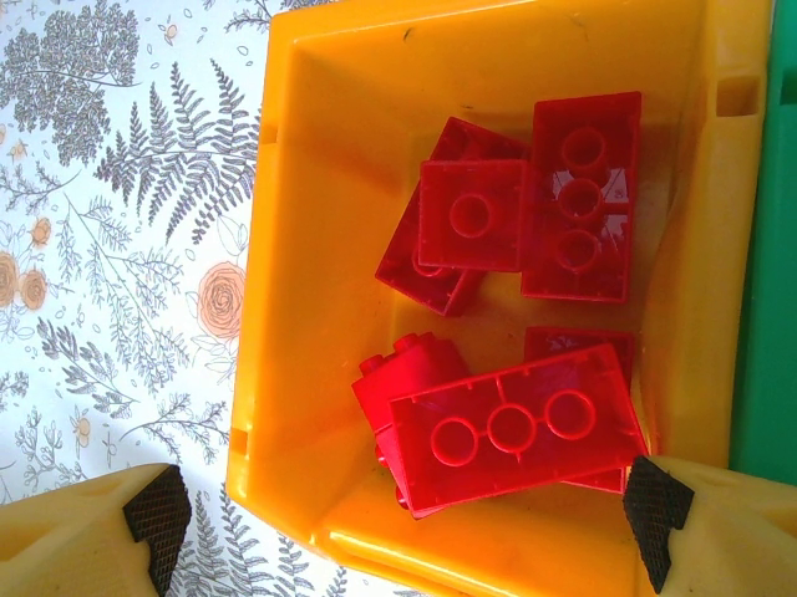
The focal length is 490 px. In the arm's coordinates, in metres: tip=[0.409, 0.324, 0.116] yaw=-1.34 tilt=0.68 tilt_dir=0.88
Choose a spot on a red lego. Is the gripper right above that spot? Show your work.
Red lego: at (579, 202)
Spot straight below the gripper: (477, 440)
Offset right in the picture ≈ 0.026 m
Offset up in the picture ≈ 0.069 m
Picture right, in the arm's axes = (cos(yaw), sin(yaw)) = (cos(-1.34), sin(-1.34)) = (0.229, -0.973)
Picture up, in the arm's axes = (-sin(yaw), cos(yaw)) = (0.973, 0.229)
Move = offset right · picture right + offset up · picture up = 0.026 · (0.229, -0.973) + 0.069 · (0.973, 0.229) = (0.073, -0.009) m
Goal = tip + move = (0.409, 0.324) + (0.073, -0.009) = (0.482, 0.315) m
Length of the move = √(0.073² + (-0.009)²) = 0.074 m
Lined up (within 0.02 m)? 0.074 ≥ 0.02, so no
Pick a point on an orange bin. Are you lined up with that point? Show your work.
Orange bin: at (369, 75)
Spot straight below the gripper: (477, 440)
Offset right in the picture ≈ -0.027 m
Offset up in the picture ≈ 0.107 m
Picture right, in the arm's axes = (cos(yaw), sin(yaw)) = (cos(-1.34), sin(-1.34)) = (0.229, -0.973)
Picture up, in the arm's axes = (-sin(yaw), cos(yaw)) = (0.973, 0.229)
Move = offset right · picture right + offset up · picture up = -0.027 · (0.229, -0.973) + 0.107 · (0.973, 0.229) = (0.098, 0.051) m
Goal = tip + move = (0.409, 0.324) + (0.098, 0.051) = (0.507, 0.375) m
Length of the move = √(0.098² + 0.051²) = 0.110 m
Lined up (within 0.02 m)? 0.110 ≥ 0.02, so no
